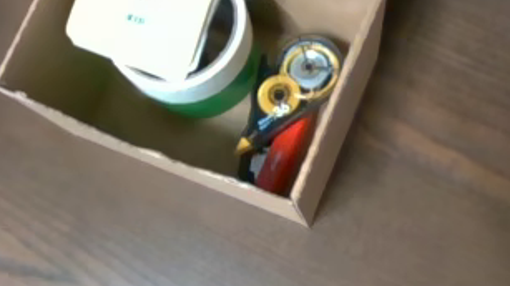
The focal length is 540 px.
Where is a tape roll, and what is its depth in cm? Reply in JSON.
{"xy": [213, 88], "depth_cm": 33.9}
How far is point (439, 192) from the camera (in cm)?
37.3
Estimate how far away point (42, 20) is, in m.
0.318
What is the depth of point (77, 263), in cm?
38.8
